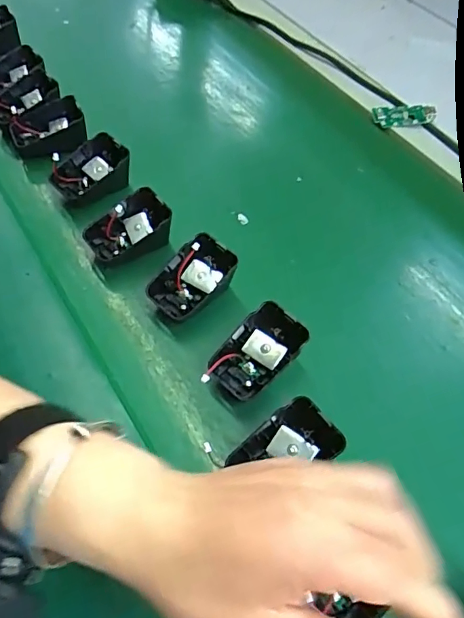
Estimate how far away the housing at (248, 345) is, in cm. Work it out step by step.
Endpoints: (290, 315), (222, 389)
Real span ≈ 7.2 cm
Span in pixels = √((290 − 222)² + (389 − 315)²) = 100 px
Focal length ≈ 490 px
Depth = focal length × real span / span in pixels = 490 × 7.2 / 100 = 35.3 cm
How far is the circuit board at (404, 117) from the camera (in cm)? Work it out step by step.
Endpoints: (372, 119), (436, 114)
Real span ≈ 7.4 cm
Span in pixels = √((436 − 372)² + (119 − 114)²) = 64 px
Depth = focal length × real span / span in pixels = 490 × 7.4 / 64 = 56.7 cm
